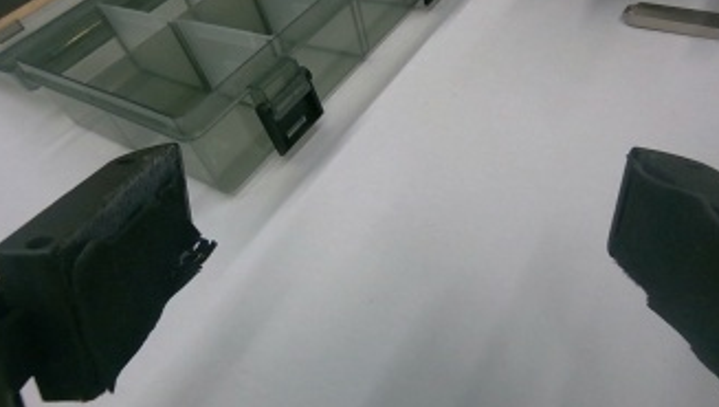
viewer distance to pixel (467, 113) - 19.2 cm
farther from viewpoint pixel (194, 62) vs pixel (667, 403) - Pixel (194, 62)
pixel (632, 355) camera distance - 12.2 cm
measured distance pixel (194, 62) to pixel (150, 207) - 16.0 cm
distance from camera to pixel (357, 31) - 21.6 cm
